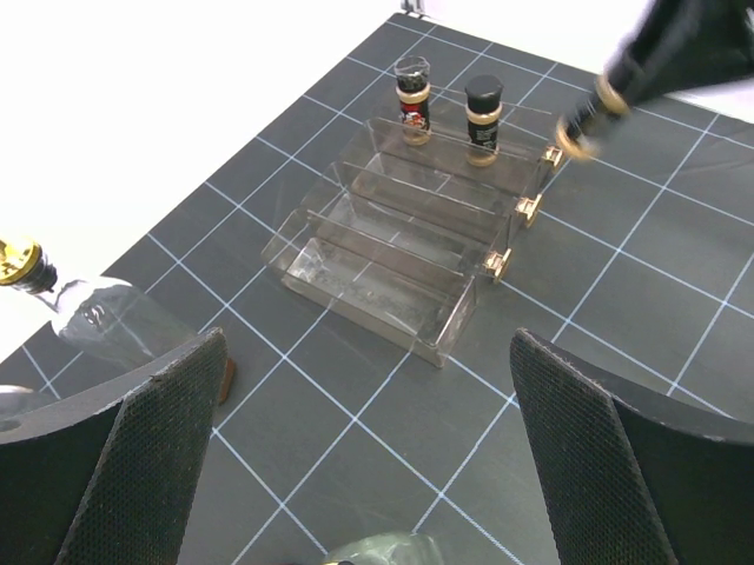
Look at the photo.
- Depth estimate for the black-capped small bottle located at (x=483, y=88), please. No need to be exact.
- 50 cm.
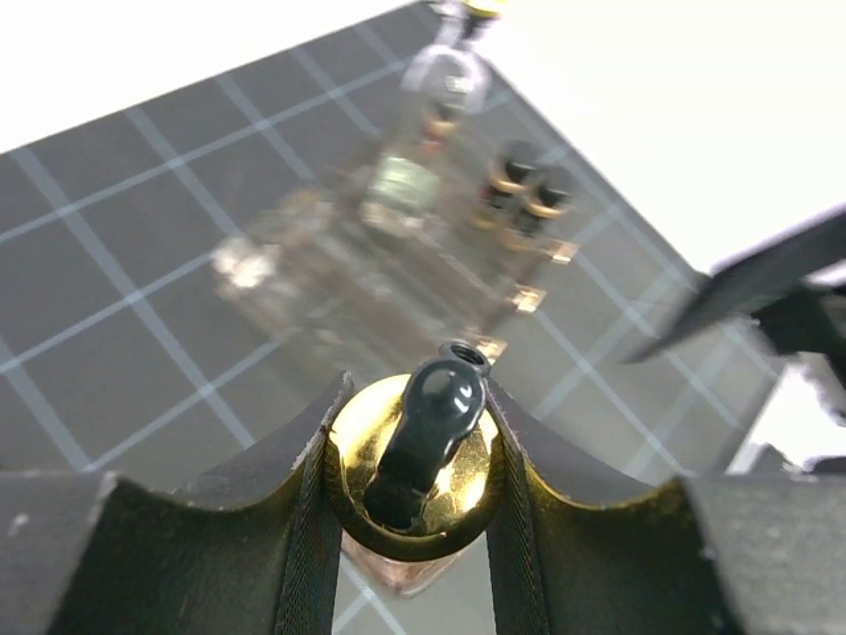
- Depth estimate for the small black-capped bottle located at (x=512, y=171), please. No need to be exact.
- 52 cm.
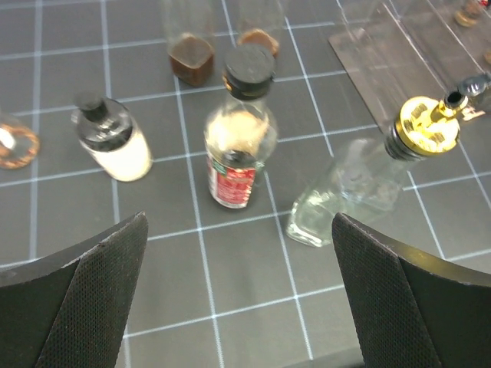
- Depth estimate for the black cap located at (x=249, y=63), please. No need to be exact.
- 18 cm.
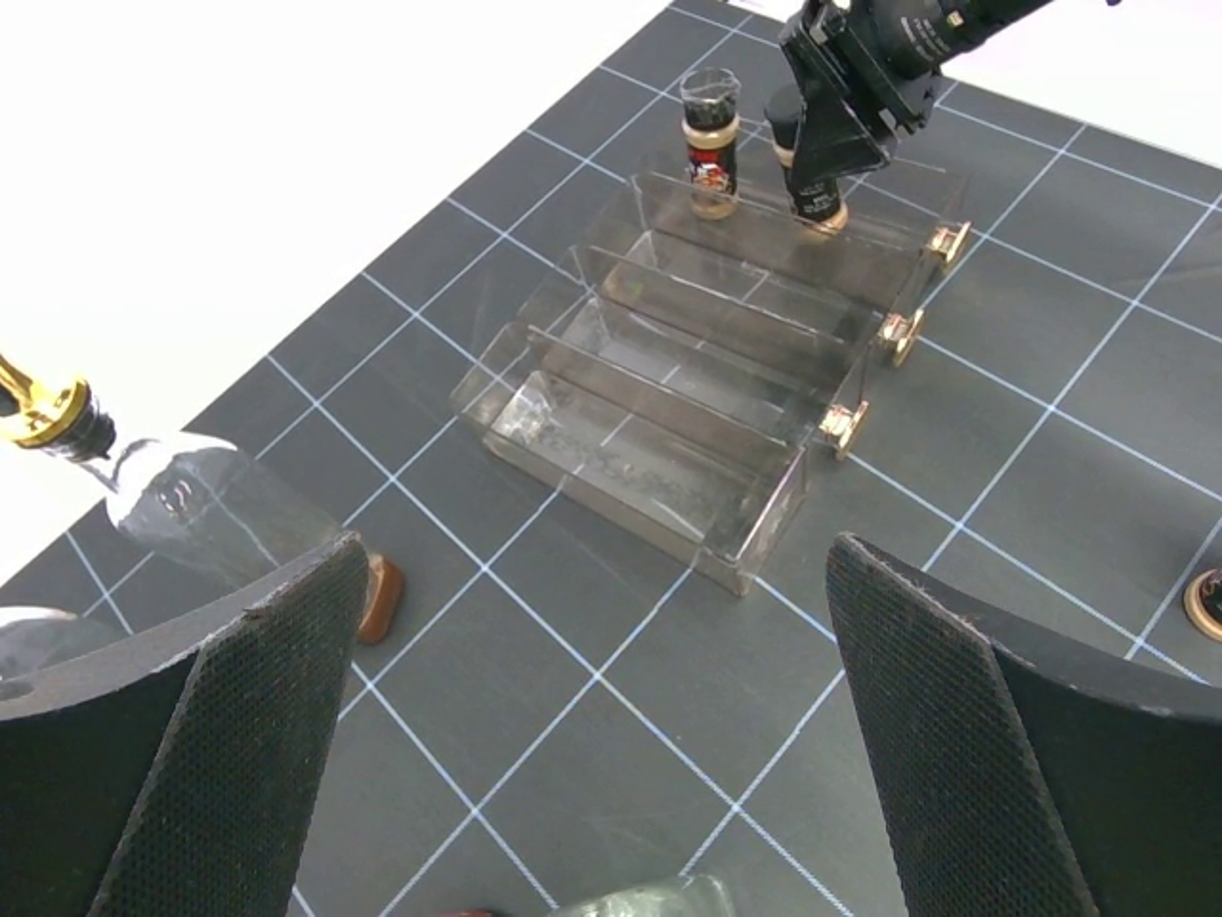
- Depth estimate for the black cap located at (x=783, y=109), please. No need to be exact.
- 48 cm.
